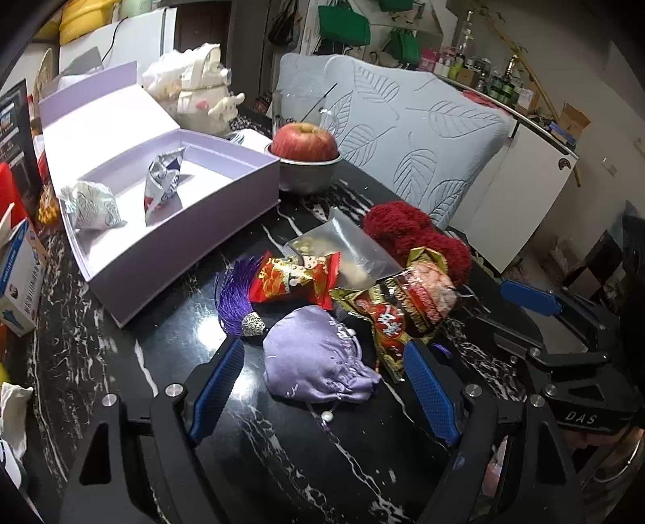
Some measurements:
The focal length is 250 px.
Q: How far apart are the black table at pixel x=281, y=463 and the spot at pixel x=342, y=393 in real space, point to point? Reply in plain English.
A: Approximately 2.4 inches.
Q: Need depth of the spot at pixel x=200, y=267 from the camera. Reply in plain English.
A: It's roughly 8.2 inches from the lens.
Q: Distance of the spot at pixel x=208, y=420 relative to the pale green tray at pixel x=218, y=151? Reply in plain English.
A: There isn't a pale green tray in this view.
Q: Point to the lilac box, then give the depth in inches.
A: x=169, y=225, 6.4 inches
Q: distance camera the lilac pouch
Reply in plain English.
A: 5.3 inches, roughly.
